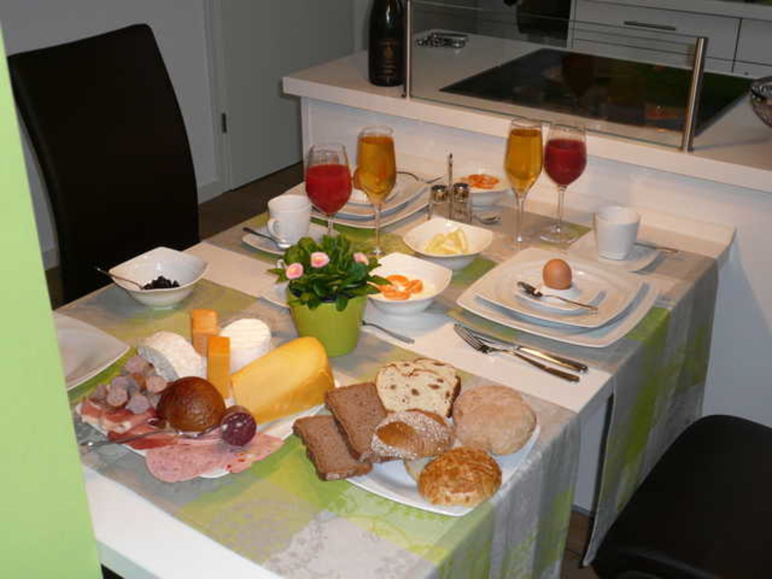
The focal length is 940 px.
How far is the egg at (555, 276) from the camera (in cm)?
146.9
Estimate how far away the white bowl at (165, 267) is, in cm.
150.8
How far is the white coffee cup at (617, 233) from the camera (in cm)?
163.1
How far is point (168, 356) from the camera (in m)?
1.27
